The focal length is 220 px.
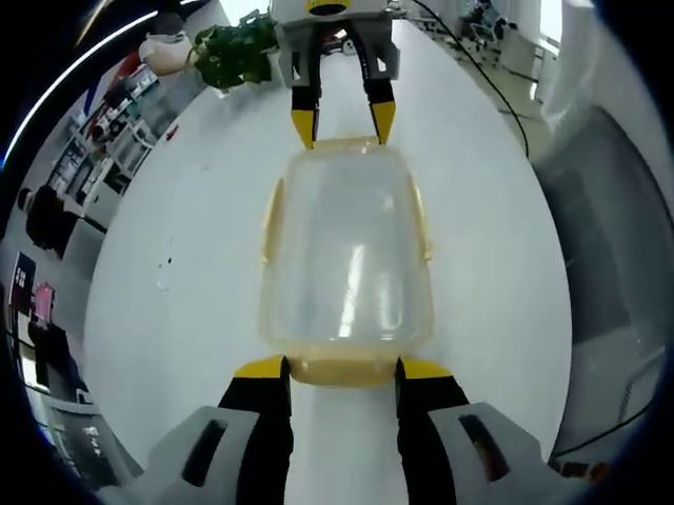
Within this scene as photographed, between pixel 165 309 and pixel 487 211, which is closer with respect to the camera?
pixel 487 211

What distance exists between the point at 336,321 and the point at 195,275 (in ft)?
0.755

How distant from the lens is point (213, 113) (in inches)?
21.07

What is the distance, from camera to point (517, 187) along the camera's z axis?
0.230 meters

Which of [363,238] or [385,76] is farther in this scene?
[363,238]

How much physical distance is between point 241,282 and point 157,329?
0.654 ft

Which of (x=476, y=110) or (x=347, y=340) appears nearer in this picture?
(x=347, y=340)

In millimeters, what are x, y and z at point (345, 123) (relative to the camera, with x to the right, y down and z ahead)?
(6, -224, 338)

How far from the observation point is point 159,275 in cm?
29.8

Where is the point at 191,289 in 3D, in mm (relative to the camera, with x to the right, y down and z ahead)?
(-221, 52, 269)

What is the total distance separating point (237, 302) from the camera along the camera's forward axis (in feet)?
0.805

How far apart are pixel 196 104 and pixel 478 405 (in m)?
1.201

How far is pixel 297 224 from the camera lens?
0.751 ft

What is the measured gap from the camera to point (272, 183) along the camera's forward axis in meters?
0.311

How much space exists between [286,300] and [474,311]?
0.185 meters

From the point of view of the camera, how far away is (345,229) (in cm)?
22.3

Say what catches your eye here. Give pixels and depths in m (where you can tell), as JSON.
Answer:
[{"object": "white table", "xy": [190, 263], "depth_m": 0.288}, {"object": "clear plastic food container", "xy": [345, 253]}, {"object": "potted plant", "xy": [233, 52]}, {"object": "yellow end latch", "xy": [341, 372], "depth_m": 0.107}, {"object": "grey mesh chair", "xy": [611, 243]}]

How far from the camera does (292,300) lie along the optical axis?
20.3 centimetres
